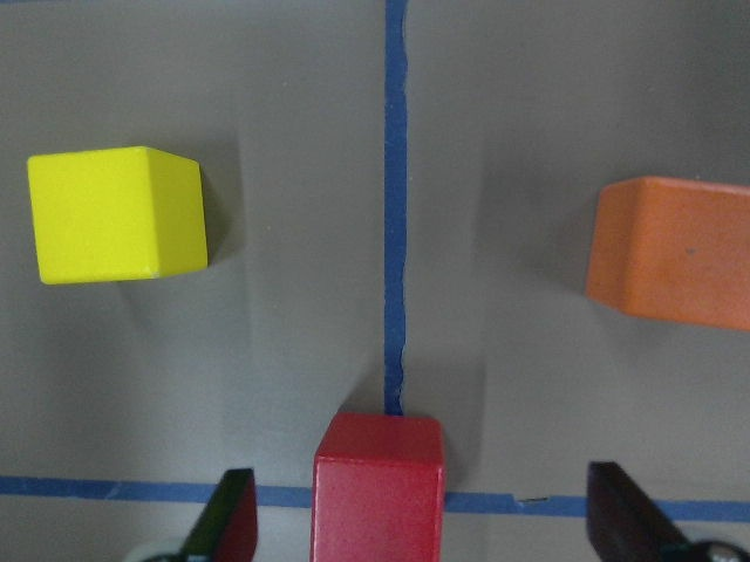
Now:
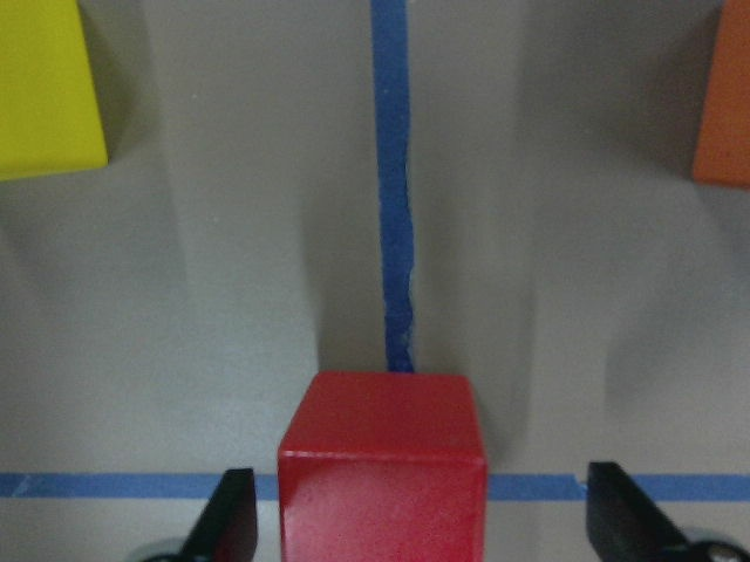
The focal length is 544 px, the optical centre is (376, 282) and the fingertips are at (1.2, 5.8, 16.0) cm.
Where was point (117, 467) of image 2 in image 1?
[186, 478]
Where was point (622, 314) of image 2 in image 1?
[543, 383]
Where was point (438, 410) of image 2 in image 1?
[416, 439]
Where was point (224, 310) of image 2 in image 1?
[275, 368]
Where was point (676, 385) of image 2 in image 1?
[580, 433]
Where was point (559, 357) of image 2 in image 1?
[501, 410]
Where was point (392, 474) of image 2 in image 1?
[384, 474]
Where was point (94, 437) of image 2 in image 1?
[172, 455]
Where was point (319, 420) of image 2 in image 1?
[337, 440]
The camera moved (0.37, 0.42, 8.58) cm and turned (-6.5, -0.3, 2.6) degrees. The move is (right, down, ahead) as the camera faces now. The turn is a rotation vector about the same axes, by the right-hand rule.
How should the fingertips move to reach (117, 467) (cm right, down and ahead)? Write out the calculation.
Match in image 1: (186, 478)
Lens distortion: small
Corrected for the turn = (186, 478) rotated by (6.5, 0.3, -2.6) degrees = (203, 418)
Parallax in x = 203 - 117 = 86 px
Pixels from centre = 203 - 376 = -173 px
Depth = (focal length × move right - pixels from centre × move ahead) / parallax = (544 × 0.37 - (-173) × 8.58) / 86 = (201.28 - (-1484.34)) / 86 = 1685.62 / 86 = 19.6 cm
Right of the camera = (x - centre x) × depth / focal length = (117 - 376) × 19.6 / 544 = -9.3 cm
Down from the camera = (y - centre y) × depth / focal length = (467 - 282) × 19.6 / 544 = 6.7 cm
Offset = (right, down, depth) - fingertips = (-9.3, 6.7, 19.6) - (1.2, 5.8, 16.0) = (-10.5, 0.9, 3.6) cm
If I closed now, would that point be between the fingertips? no
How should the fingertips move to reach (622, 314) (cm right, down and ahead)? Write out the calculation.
Match in image 1: (543, 383)
Lens distortion: small
Corrected for the turn = (543, 383) rotated by (6.5, 0.3, -2.6) degrees = (547, 313)
Parallax in x = 547 - 622 = -75 px
Pixels from centre = 547 - 376 = 171 px
Depth = (focal length × move right - pixels from centre × move ahead) / parallax = (544 × 0.37 - 171 × 8.58) / (-75) = (201.28 - 1467.18) / (-75) = -1265.9 / (-75) = 16.9 cm
Right of the camera = (x - centre x) × depth / focal length = (622 - 376) × 16.9 / 544 = 7.6 cm
Down from the camera = (y - centre y) × depth / focal length = (314 - 282) × 16.9 / 544 = 1.0 cm
Offset = (right, down, depth) - fingertips = (7.6, 1.0, 16.9) - (1.2, 5.8, 16.0) = (6.4, -4.8, 0.9) cm
If I closed now, would that point be between the fingertips? no
